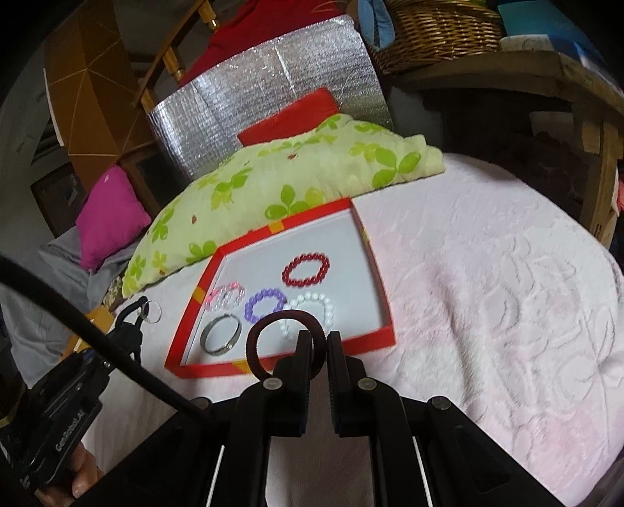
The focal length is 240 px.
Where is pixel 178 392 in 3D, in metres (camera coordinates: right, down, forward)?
(-0.172, 0.147, 0.238)

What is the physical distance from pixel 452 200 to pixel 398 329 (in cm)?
25.6

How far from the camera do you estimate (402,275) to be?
0.261 metres

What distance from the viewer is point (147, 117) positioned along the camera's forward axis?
29.63 inches

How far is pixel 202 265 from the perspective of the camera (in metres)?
0.487

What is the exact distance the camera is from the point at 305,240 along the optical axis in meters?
0.376

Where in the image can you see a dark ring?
(287, 343)

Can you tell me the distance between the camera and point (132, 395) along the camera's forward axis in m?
0.257

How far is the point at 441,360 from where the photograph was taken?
0.553ft

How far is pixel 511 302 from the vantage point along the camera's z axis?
0.174 m

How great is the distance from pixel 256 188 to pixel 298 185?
3.41 inches

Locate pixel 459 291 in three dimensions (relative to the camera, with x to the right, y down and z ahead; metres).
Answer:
(0.143, 0.017, 0.208)

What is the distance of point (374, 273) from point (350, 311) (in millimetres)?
56

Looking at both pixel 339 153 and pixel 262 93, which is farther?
pixel 262 93

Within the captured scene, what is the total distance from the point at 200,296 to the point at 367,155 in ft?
1.268

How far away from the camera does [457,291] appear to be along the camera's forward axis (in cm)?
21.0

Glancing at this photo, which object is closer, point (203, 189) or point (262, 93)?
point (203, 189)

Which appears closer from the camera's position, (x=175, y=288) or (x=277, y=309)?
(x=277, y=309)
